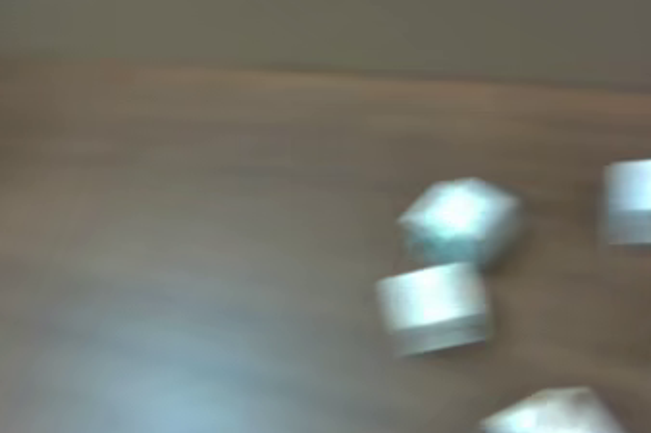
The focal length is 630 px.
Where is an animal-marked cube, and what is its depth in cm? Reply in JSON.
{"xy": [434, 299], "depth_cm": 28.9}
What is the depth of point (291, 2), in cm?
40.1
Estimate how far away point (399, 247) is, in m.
0.346
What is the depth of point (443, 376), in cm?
30.0
